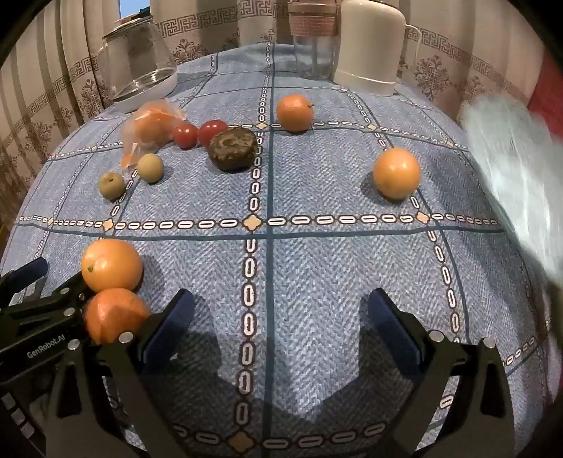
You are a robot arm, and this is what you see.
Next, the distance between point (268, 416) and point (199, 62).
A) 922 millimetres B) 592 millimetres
B)
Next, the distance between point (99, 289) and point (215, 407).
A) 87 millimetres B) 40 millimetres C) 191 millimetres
A)
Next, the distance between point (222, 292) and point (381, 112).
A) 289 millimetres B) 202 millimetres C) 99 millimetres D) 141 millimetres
A)
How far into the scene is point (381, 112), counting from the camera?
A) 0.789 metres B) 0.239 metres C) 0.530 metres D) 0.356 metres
B)
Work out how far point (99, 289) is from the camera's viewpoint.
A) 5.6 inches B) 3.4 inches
B)
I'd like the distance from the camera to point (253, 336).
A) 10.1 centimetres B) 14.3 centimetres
A)
